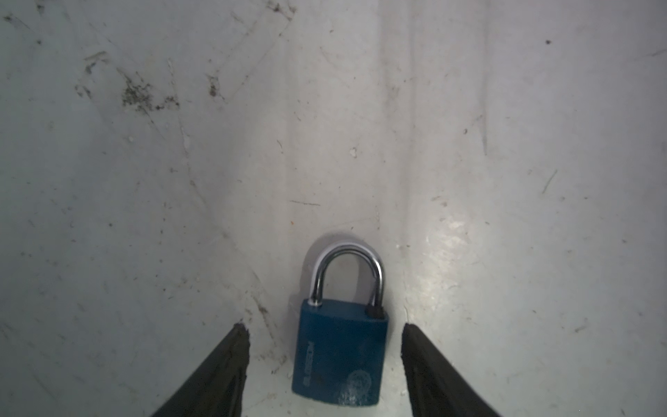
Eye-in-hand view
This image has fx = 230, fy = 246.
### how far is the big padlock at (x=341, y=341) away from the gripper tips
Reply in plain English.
The gap from the gripper tips to the big padlock at (x=341, y=341) is around 0.3 in.

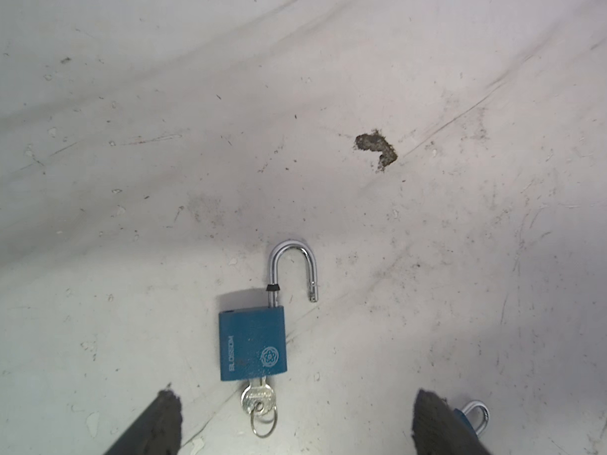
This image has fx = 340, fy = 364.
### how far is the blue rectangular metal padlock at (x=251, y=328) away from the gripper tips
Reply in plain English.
The gap from the gripper tips to the blue rectangular metal padlock at (x=251, y=328) is around 3.9 in.

